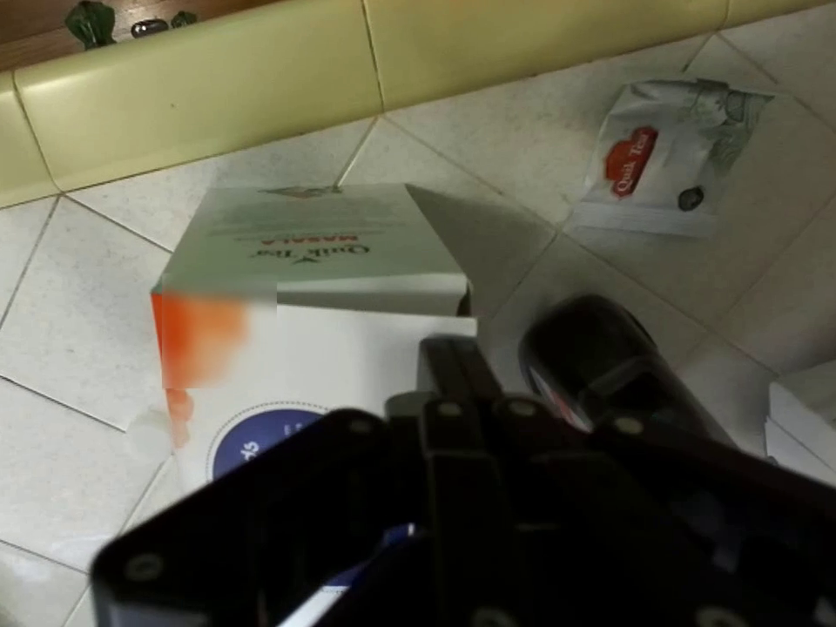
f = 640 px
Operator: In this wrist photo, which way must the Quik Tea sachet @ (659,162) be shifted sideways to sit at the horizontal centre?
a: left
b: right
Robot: a
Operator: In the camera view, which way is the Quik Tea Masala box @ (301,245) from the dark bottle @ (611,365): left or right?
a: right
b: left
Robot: b
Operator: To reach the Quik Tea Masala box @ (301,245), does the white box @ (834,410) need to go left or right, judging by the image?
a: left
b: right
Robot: a
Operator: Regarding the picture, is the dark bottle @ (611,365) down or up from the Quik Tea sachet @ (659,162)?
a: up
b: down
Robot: b
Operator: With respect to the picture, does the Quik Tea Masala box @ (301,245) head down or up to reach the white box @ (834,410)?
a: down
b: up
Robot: a
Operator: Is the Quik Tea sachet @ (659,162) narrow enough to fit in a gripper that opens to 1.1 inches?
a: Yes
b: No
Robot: b
